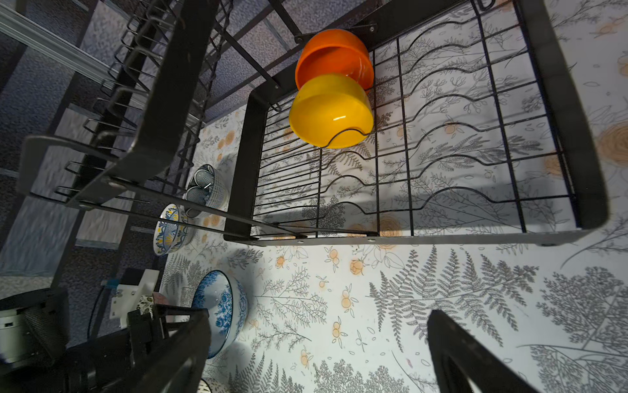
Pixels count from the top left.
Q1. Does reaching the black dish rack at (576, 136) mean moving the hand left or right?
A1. right

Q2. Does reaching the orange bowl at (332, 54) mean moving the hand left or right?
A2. right

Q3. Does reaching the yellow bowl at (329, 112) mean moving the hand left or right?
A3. right

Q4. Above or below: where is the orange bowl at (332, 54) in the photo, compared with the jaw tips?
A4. above

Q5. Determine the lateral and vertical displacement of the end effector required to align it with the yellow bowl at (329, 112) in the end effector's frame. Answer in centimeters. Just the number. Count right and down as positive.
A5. (1.5, -5.1)

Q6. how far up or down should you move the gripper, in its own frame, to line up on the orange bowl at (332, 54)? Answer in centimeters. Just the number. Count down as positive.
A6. -11.9

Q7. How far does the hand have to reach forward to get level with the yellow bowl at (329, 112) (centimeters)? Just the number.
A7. 26.4

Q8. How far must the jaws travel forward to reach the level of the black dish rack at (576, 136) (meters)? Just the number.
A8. 0.108

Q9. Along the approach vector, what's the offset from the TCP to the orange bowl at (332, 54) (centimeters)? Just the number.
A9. 31.1

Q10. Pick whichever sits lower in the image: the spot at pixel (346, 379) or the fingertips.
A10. the spot at pixel (346, 379)

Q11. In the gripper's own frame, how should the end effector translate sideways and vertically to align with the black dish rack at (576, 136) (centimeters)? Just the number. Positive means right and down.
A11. (19.6, -5.2)

